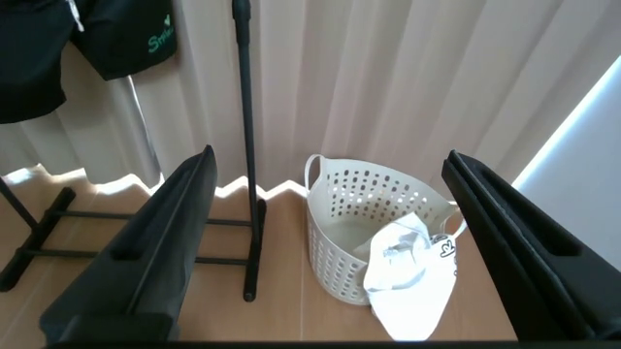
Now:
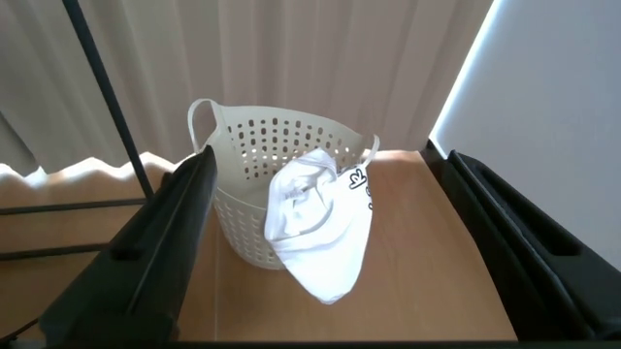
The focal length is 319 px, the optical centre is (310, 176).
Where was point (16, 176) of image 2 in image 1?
[140, 187]
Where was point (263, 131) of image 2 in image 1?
[354, 179]
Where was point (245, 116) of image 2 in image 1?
[343, 167]
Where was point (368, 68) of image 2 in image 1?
[454, 133]
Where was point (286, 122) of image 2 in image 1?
[377, 175]
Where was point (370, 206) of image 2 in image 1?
[455, 272]
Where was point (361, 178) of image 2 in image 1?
[451, 248]
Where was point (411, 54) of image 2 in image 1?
[497, 126]
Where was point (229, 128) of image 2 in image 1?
[328, 176]
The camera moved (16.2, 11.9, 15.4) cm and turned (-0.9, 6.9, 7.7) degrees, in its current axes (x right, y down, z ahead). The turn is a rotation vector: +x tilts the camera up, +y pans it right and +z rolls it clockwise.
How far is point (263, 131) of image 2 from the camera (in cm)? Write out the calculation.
Same point in image 1: (354, 179)
Lens distortion: small
With the camera's turn undone = (354, 179) rotated by (0.9, -6.9, -7.7) degrees = (315, 171)
Disparity in x = 315 - 263 = 52 px
Pixels from centre = 315 - 310 = 5 px
Depth = (focal length * move right - pixels from centre * move ahead) / disparity = (319 * 16.2 - 5 * 15.4) / 52 = (5167.8 - 77) / 52 = 5090.8 / 52 = 97.9 cm
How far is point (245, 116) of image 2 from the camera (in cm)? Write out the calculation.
Same point in image 1: (343, 167)
Lens distortion: small
With the camera's turn undone = (343, 167) rotated by (0.9, -6.9, -7.7) degrees = (303, 160)
Disparity in x = 303 - 245 = 58 px
Pixels from centre = 303 - 310 = -7 px
Depth = (focal length * move right - pixels from centre * move ahead) / disparity = (319 * 16.2 - (-7) * 15.4) / 58 = (5167.8 - (-107.8)) / 58 = 5275.6 / 58 = 91.0 cm
